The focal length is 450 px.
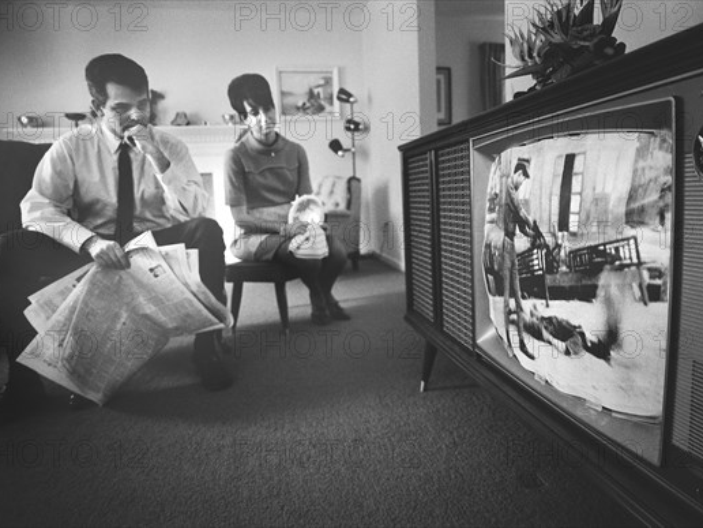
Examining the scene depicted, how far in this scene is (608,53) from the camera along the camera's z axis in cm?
83

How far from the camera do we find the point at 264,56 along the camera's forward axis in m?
3.58

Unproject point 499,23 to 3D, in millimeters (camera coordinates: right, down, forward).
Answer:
(1530, -2478, 4567)

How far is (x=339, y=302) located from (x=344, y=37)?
8.83 feet

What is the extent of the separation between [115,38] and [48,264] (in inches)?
45.3

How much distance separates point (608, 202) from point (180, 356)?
167cm

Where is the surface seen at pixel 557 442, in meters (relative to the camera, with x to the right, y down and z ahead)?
(0.34, 0.29, 0.72)

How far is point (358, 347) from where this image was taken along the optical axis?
183 cm

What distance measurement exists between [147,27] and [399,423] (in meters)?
2.32

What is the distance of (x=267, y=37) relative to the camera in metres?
3.47

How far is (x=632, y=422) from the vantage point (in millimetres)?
609

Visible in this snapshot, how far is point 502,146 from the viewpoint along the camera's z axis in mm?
895

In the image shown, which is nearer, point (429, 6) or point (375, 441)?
point (375, 441)

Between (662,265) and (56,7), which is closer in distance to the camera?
(662,265)

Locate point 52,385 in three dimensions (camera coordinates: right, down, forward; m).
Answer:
(-1.03, 0.42, 1.58)

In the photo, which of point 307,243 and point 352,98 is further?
point 352,98

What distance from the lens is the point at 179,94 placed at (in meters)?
3.30

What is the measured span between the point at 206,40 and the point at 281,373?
84.7 inches

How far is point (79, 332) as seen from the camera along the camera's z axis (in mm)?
1335

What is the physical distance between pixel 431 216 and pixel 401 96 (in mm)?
2486

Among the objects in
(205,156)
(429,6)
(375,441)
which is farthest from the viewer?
(205,156)

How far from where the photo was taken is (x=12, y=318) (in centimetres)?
139

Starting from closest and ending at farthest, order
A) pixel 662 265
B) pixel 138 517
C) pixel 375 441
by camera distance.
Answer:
pixel 662 265 < pixel 138 517 < pixel 375 441
